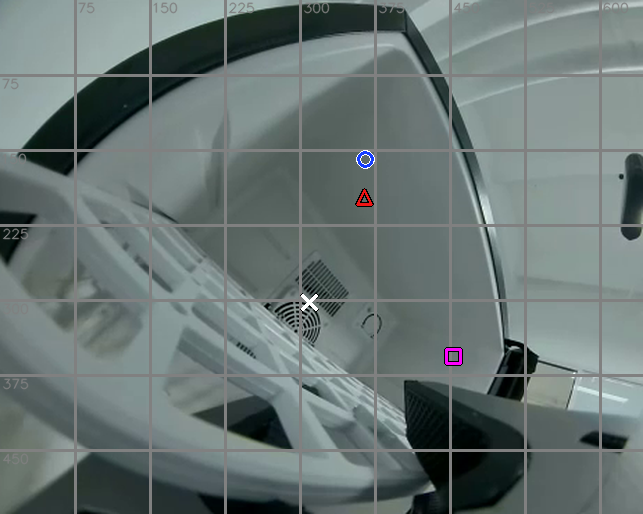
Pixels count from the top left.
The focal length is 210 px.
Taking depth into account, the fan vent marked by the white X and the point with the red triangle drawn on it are 16.3 cm apart.
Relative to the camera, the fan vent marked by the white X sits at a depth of 29.0 cm.
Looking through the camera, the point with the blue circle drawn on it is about 15.9 cm away.
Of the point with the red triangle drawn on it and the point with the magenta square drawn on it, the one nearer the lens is the point with the red triangle drawn on it.
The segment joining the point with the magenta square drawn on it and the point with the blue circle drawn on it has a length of 29.6 cm.
